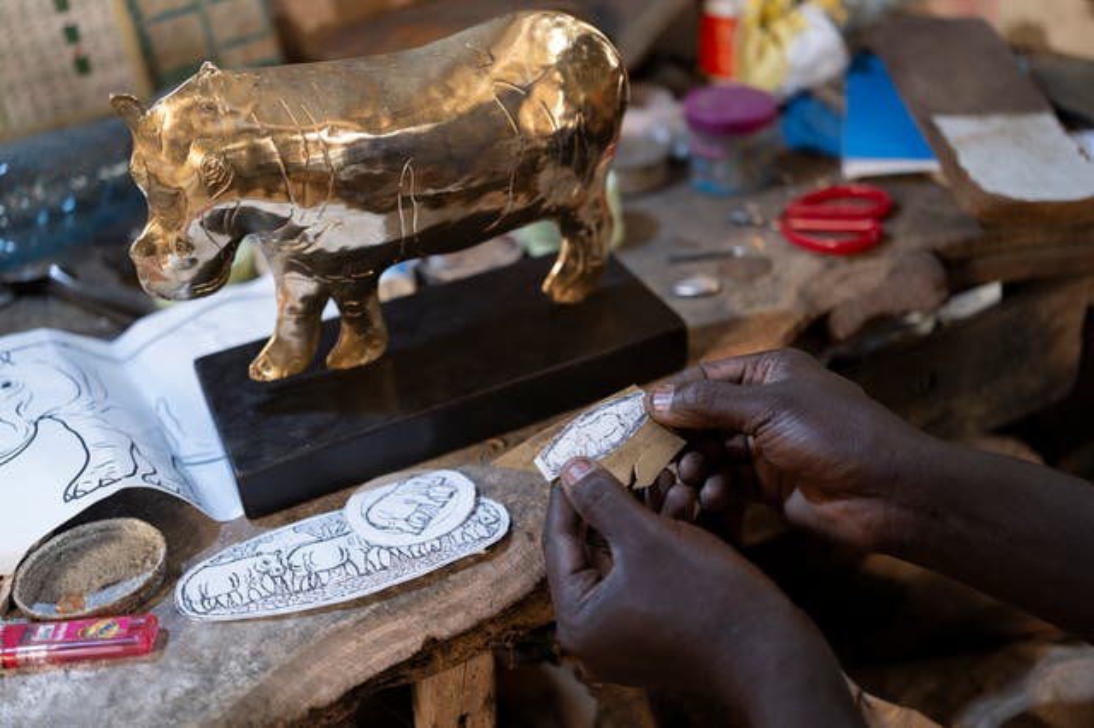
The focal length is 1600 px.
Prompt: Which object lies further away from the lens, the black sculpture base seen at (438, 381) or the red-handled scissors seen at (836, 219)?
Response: the red-handled scissors

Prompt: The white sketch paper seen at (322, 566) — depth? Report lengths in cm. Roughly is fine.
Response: approx. 84 cm

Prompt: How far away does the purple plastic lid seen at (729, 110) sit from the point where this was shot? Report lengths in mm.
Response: approx. 1132 mm

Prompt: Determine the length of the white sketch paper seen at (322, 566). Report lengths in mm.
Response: approx. 178 mm

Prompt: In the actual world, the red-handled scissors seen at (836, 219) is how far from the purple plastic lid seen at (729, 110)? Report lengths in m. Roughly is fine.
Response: approx. 0.12 m

